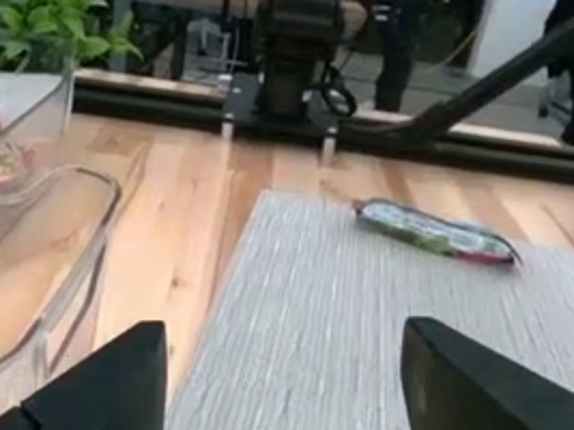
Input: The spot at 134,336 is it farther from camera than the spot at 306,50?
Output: No
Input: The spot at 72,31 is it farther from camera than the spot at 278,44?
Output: No
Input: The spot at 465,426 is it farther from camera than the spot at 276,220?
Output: No
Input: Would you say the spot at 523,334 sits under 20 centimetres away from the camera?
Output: No
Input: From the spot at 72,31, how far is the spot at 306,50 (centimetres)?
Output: 24.0 centimetres
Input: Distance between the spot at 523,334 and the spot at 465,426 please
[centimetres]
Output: 41.1 centimetres
